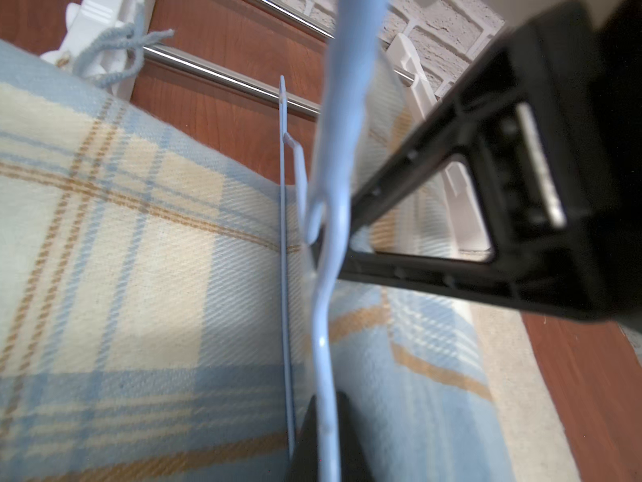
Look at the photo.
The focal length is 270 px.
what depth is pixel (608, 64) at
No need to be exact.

0.06 m

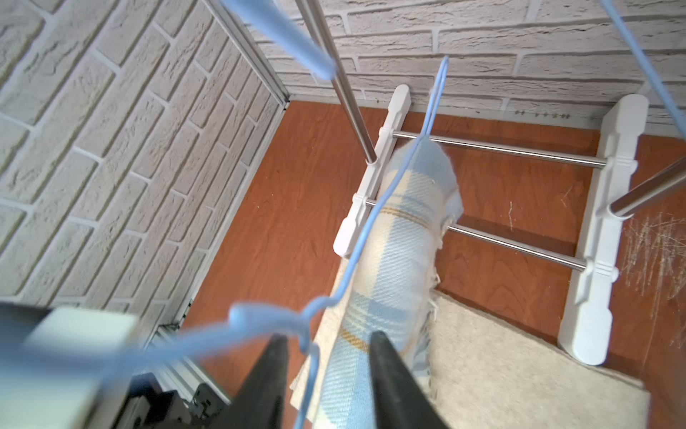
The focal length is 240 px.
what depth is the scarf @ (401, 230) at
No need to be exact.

0.24 m

